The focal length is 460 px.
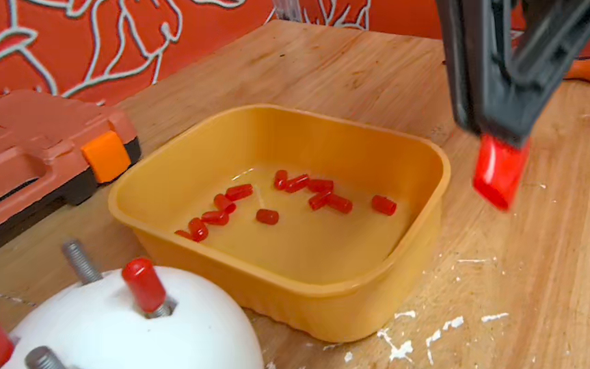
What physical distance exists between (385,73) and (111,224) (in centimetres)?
36.7

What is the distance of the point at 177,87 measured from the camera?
0.702m

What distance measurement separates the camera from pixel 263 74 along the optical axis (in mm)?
690

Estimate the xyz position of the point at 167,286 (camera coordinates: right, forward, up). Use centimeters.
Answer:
(-5.3, 23.2, -4.2)

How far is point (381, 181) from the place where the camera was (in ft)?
1.340

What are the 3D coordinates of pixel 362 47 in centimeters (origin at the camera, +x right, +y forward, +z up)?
(10.9, 71.2, 20.2)

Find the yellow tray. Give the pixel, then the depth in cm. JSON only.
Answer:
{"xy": [321, 313], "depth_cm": 28.4}

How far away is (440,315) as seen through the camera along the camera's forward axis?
0.309 m

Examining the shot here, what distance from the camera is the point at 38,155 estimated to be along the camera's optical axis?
488 millimetres

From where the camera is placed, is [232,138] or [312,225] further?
[232,138]

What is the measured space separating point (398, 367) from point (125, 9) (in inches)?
24.36

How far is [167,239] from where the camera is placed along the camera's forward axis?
0.339 metres

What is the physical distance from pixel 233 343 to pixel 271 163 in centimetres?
26.9

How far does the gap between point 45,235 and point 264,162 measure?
198 millimetres

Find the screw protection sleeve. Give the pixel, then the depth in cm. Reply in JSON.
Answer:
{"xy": [497, 177], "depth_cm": 12.3}

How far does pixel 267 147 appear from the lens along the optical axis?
1.561 feet

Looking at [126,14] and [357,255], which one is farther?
[126,14]

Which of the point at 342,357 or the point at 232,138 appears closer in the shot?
the point at 342,357

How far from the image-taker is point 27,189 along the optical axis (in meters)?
0.473
